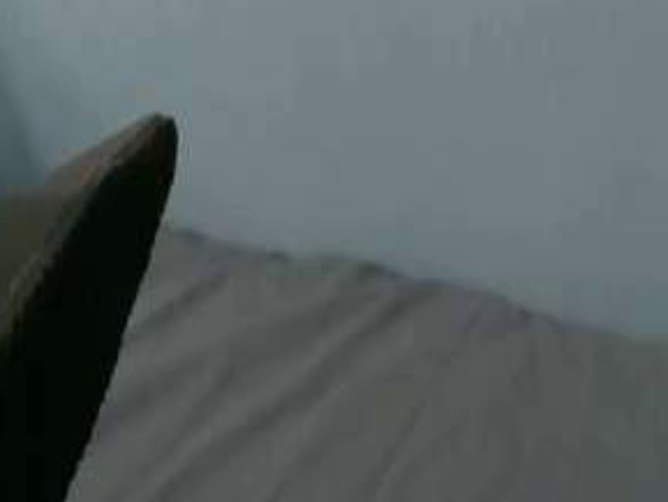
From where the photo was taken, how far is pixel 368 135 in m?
0.777

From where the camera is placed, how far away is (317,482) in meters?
0.616

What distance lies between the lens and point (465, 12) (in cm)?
68.2

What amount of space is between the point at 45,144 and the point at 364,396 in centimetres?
58.8

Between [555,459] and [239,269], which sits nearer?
[555,459]

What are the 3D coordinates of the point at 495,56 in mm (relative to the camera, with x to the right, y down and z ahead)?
(151, -136, 681)

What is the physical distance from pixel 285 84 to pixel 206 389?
0.850ft

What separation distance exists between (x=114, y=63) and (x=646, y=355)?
657 mm

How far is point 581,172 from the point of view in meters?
0.672

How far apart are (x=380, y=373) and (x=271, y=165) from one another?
25.1 centimetres

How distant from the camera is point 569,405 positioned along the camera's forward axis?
634mm

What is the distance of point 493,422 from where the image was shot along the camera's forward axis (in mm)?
634

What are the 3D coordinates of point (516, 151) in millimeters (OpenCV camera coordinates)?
(174, -71, 699)

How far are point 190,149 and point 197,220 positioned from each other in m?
0.072

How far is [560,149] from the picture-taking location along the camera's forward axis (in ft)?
2.216

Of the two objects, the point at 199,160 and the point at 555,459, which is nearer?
the point at 555,459

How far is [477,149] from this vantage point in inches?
28.30

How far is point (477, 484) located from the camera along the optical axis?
588 mm

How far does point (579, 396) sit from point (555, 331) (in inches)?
2.89

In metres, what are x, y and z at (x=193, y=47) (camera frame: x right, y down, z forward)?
(-0.160, -0.175, 0.858)
